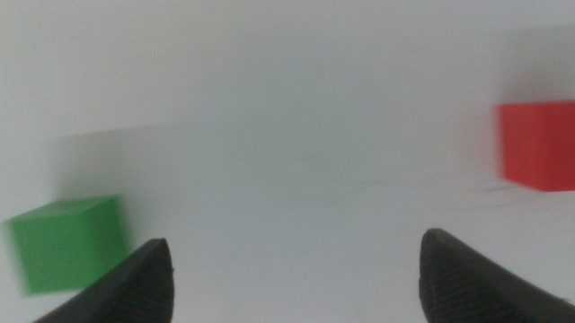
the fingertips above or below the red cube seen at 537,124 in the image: below
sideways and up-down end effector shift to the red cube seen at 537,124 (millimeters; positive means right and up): 137, 5
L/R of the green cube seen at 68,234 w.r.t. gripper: left
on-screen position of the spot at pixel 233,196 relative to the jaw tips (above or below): above
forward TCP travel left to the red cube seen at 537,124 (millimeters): 121
